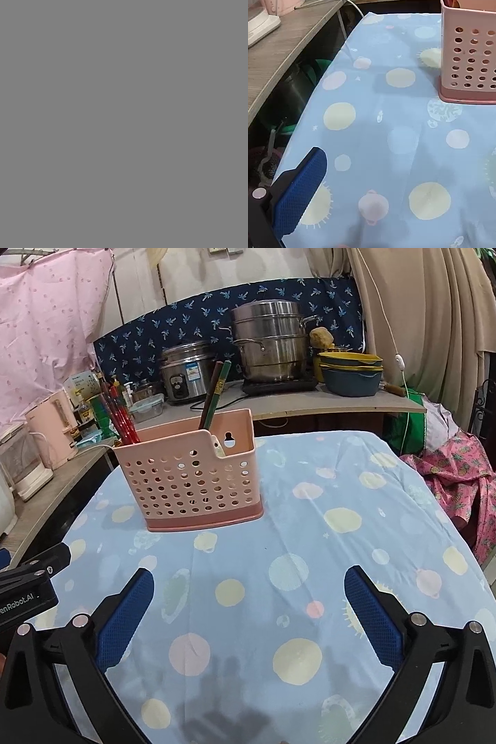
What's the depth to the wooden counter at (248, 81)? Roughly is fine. 38 centimeters or so.
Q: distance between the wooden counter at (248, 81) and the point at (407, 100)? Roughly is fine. Close to 32 centimeters.
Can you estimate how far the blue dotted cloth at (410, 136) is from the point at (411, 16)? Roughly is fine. Somewhere around 35 centimeters.
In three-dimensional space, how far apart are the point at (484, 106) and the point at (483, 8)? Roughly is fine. My estimate is 14 centimeters.
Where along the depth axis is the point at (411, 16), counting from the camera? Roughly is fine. 48 centimeters, roughly.
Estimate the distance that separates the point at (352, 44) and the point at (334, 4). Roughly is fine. Somewhere around 21 centimeters.
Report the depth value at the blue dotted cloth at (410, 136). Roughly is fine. It's 28 centimeters away.
